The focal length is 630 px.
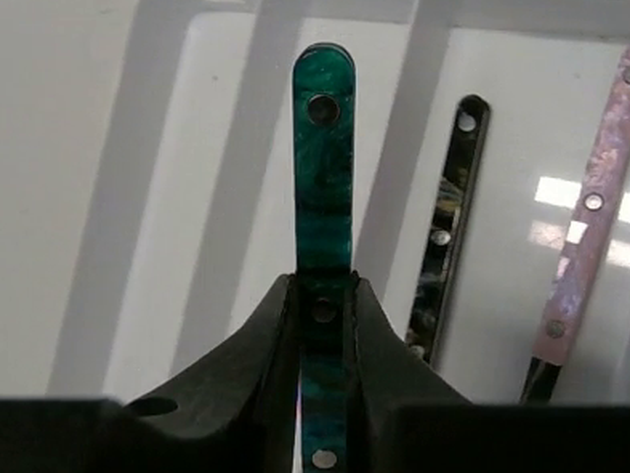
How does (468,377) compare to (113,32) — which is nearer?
(468,377)

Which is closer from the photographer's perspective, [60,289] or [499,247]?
[499,247]

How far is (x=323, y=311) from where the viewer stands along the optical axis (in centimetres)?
13.3

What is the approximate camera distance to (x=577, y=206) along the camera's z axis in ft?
0.71

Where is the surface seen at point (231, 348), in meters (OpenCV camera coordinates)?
(-0.013, 0.018, 0.100)

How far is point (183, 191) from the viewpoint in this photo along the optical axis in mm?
339

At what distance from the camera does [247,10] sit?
322 millimetres

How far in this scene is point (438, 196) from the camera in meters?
0.24

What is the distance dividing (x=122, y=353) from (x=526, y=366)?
0.731 feet

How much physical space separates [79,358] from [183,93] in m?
0.15

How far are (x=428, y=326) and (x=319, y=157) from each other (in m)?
0.14

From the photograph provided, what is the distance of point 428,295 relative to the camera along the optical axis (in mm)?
244

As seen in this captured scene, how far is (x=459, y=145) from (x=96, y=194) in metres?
0.19

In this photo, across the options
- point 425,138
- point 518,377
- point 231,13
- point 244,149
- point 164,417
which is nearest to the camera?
point 164,417

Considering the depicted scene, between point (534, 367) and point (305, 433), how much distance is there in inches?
4.47

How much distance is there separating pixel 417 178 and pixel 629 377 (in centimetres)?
11.0

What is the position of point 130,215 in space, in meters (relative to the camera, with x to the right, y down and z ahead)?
(-0.100, -0.011, 0.348)

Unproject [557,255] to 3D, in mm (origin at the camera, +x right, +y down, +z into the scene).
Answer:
(89, 7, 225)

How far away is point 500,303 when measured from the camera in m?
0.23

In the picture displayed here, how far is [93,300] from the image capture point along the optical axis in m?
0.34

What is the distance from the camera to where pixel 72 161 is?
0.40m

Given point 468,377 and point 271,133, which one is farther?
point 271,133

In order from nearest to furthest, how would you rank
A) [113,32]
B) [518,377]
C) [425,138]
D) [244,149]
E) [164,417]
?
[164,417] → [518,377] → [425,138] → [244,149] → [113,32]
